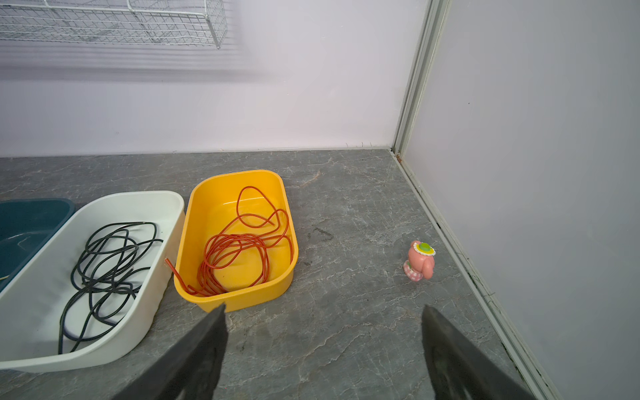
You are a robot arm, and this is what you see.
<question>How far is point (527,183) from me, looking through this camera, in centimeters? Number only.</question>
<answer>33.4</answer>
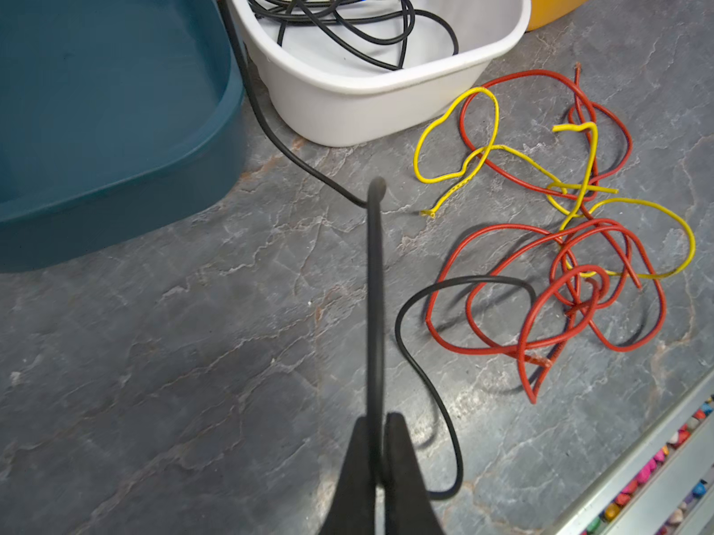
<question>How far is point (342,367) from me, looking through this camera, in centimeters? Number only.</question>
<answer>16.9</answer>
